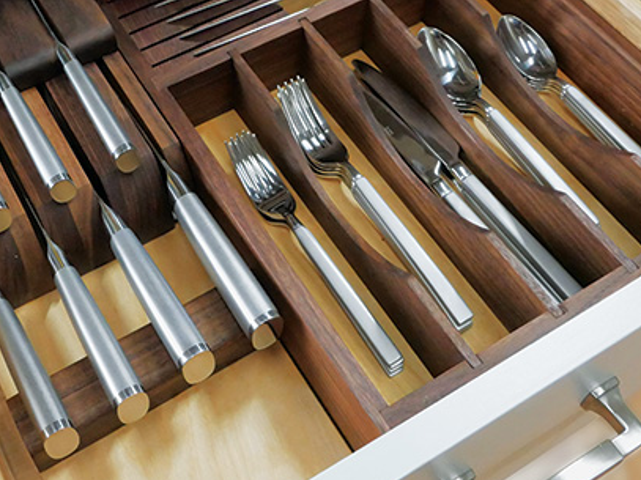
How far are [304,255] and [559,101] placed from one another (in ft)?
0.92

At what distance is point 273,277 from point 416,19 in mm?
351

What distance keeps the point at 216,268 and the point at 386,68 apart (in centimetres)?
29

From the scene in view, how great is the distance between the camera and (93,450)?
24.9 inches

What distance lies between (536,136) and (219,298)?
31cm

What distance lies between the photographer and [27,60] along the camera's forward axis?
70 centimetres

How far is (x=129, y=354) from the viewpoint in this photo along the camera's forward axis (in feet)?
2.08

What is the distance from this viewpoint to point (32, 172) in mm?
670

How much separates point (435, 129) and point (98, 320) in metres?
0.33

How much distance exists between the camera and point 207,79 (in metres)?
0.74

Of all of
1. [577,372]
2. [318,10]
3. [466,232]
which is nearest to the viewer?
[577,372]

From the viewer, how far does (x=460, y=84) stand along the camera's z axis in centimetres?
77

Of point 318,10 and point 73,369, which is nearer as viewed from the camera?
point 73,369

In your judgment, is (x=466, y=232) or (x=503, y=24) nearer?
(x=466, y=232)

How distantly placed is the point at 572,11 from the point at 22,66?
18.7 inches

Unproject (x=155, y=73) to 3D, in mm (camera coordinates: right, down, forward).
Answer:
(-144, -145, 736)

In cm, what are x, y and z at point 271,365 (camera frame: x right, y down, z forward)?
(-4, 10, 67)

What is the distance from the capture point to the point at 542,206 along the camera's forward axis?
26.3 inches

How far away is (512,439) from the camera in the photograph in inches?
23.3

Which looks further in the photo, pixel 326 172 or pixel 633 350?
pixel 326 172

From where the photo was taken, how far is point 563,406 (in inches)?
23.6

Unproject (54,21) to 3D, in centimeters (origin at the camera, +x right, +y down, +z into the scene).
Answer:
(-23, -19, 72)

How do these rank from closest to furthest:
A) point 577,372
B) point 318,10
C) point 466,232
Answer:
1. point 577,372
2. point 466,232
3. point 318,10
